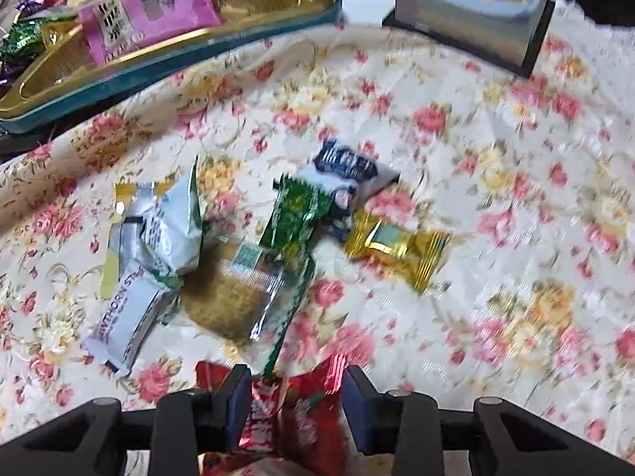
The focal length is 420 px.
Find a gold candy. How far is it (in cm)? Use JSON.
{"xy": [400, 244], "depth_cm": 21.0}
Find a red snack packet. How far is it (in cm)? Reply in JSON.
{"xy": [304, 420], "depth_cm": 17.5}
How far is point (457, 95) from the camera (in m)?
0.255
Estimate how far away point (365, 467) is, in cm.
18.8
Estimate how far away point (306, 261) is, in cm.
20.8
